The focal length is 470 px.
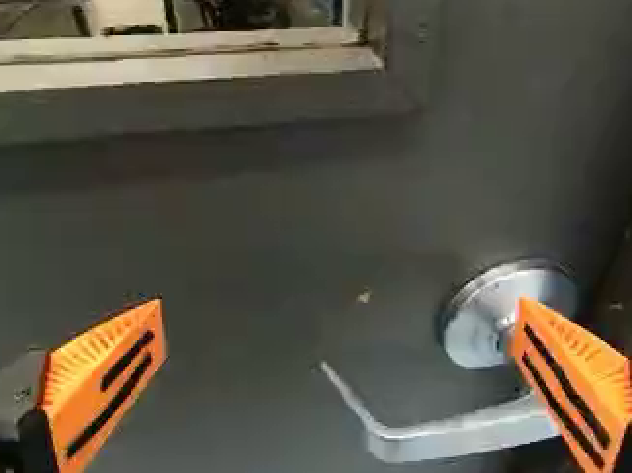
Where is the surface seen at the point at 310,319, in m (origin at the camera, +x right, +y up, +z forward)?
(-0.004, -0.045, 0.262)

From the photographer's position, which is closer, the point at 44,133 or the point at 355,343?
the point at 44,133

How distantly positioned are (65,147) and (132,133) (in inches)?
1.00

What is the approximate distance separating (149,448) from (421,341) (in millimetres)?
183

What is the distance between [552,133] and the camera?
21.7cm

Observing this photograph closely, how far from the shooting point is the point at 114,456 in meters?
0.304

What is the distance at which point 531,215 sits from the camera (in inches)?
9.66

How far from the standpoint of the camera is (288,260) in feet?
0.770

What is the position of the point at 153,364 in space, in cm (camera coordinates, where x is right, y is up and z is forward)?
(-6.3, -4.9, 18.6)

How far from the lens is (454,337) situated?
0.281 meters

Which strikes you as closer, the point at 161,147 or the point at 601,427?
the point at 601,427

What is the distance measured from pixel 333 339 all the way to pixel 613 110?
0.187 metres

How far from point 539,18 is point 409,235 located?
0.371ft

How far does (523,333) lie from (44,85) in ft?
0.643

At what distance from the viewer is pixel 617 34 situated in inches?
7.52

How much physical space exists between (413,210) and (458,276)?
0.059 metres

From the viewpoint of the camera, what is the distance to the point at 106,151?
0.604ft

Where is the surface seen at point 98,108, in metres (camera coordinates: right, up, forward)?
(-0.076, 0.045, 0.163)

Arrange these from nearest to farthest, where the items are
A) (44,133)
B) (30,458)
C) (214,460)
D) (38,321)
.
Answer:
(30,458), (44,133), (38,321), (214,460)

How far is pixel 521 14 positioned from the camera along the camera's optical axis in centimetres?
17.9

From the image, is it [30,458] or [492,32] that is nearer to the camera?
[30,458]

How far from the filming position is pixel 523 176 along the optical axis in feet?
0.752

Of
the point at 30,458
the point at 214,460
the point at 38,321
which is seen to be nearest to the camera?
the point at 30,458
